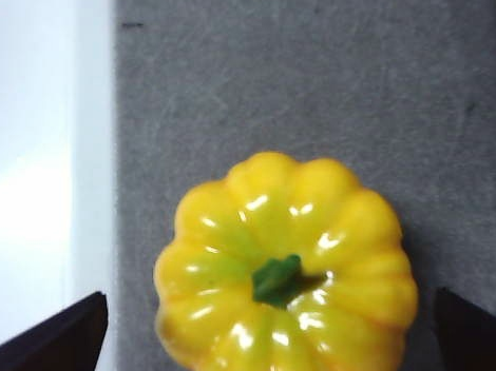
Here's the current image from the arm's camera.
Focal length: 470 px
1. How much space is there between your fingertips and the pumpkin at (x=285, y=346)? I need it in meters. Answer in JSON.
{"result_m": 0.01}
